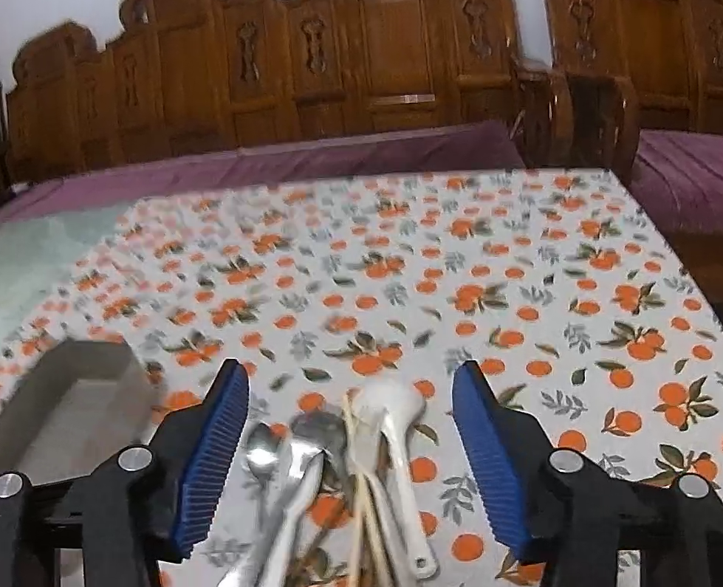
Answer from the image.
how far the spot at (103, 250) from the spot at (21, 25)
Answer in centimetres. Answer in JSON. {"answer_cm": 169.8}
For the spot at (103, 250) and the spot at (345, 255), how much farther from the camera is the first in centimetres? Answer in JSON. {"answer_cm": 10.7}
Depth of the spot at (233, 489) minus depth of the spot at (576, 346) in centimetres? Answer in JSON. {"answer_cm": -6.5}
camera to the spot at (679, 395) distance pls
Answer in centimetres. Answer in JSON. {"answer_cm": 29.6}
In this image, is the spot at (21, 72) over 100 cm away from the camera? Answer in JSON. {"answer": true}
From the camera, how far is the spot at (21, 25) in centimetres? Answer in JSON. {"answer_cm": 132.5}
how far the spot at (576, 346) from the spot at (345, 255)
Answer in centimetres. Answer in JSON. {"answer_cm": 28.5}
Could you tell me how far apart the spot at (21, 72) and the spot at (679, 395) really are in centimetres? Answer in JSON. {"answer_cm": 232.1}
